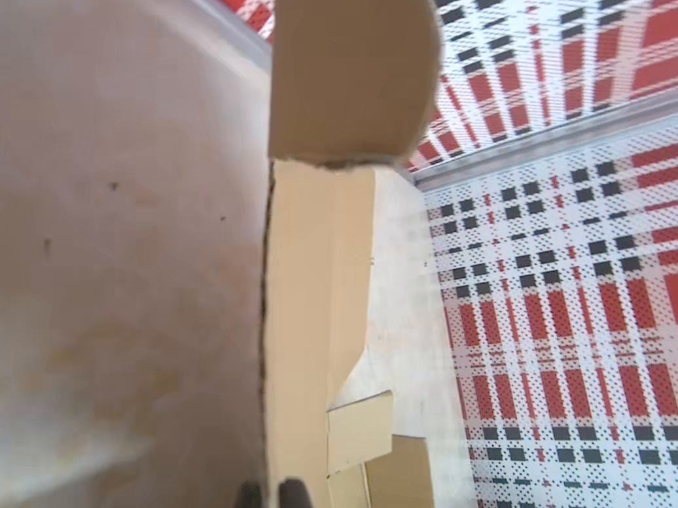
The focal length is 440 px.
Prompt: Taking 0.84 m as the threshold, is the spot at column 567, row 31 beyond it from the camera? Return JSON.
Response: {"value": false}

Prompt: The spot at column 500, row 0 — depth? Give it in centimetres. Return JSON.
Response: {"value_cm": 46.0}

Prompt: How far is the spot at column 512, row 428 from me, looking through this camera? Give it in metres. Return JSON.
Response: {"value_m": 0.782}

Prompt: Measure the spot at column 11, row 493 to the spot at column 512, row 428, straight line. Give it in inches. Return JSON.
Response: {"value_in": 30.5}

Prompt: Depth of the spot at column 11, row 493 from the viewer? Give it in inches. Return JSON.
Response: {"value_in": 5.5}

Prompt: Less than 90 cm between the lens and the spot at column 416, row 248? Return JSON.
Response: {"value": true}

